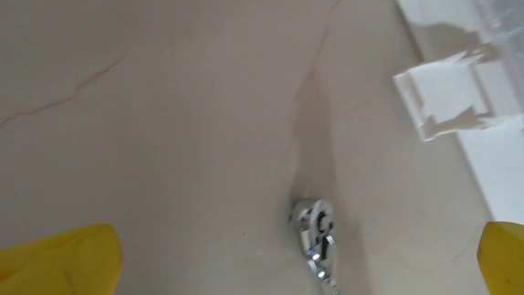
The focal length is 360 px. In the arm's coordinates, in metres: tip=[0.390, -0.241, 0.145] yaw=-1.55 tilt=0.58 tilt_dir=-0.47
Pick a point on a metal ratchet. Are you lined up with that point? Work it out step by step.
Metal ratchet: pixel (311, 213)
Where the gripper would land: (236, 180)
Error right in the picture ≈ 0.041 m
Error up in the picture ≈ -0.019 m
Picture right, in the arm's axes = (cos(yaw), sin(yaw)) = (cos(-1.55), sin(-1.55)) = (0.021, -1.000)
Picture up, in the arm's axes = (-sin(yaw), cos(yaw)) = (1.000, 0.021)
Move = error right × picture right + error up × picture up = 0.041 × (0.021, -1.000) + (-0.019) × (1.000, 0.021) = (-0.018, -0.041) m
Target = tip + move = (0.390, -0.241) + (-0.018, -0.041) = (0.372, -0.282) m
Length of the move = √((-0.018)² + (-0.041)²) = 0.045 m
Lined up (within 0.02 m)? 0.045 ≥ 0.02, so no
